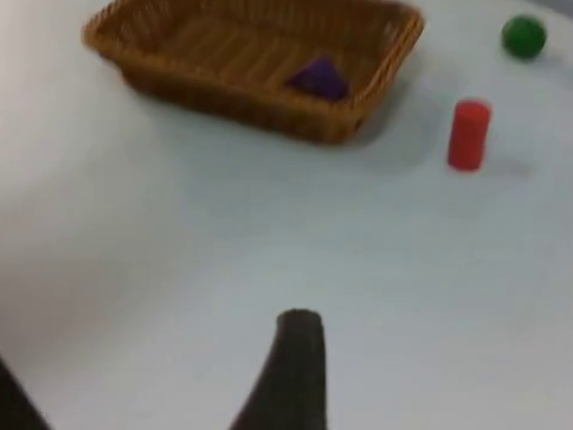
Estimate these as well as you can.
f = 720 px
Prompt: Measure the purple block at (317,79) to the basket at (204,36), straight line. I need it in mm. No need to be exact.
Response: 171 mm.

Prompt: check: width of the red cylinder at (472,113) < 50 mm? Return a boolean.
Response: True

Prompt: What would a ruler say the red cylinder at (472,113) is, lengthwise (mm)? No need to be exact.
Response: 62 mm.

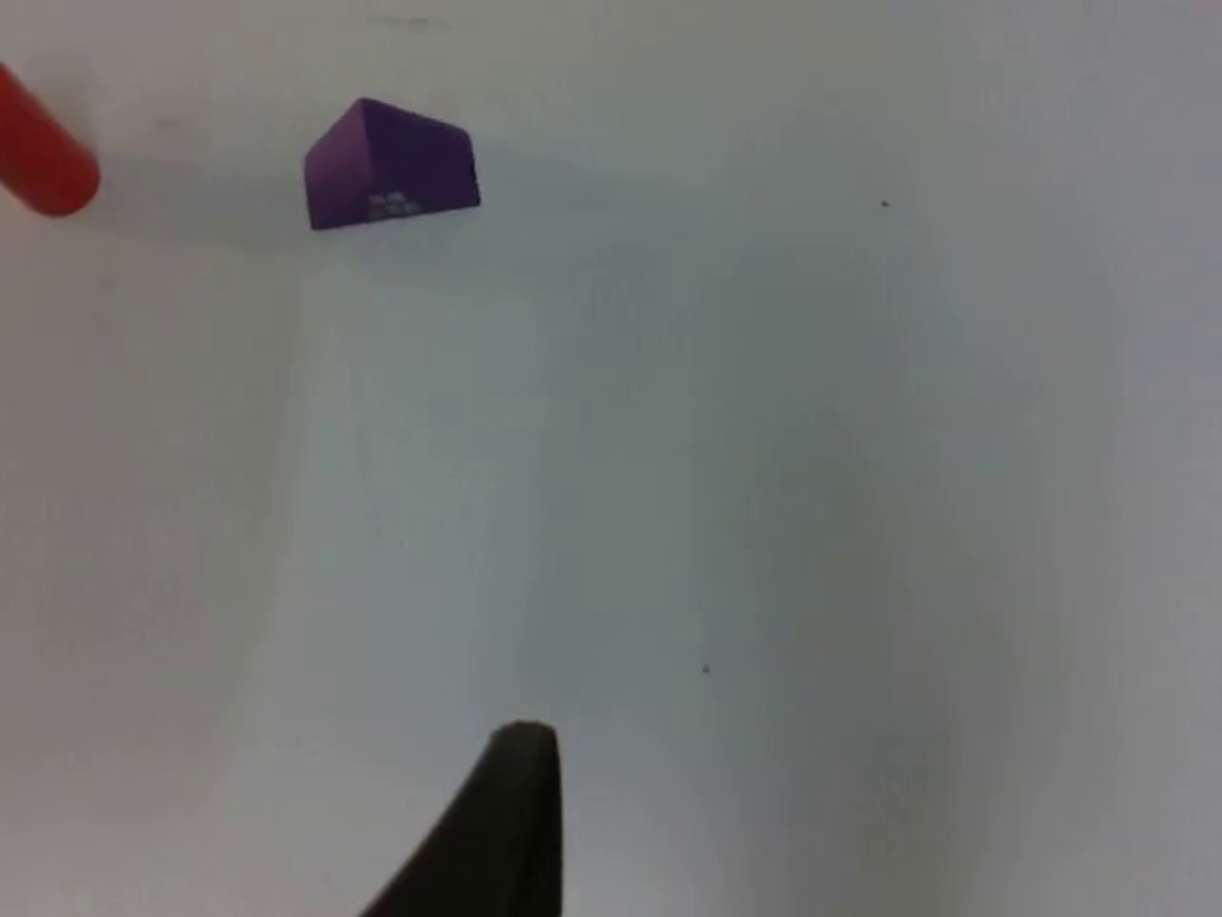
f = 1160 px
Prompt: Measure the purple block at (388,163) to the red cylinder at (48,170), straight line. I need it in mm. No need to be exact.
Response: 114 mm.

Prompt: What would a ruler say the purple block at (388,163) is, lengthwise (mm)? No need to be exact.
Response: 58 mm.

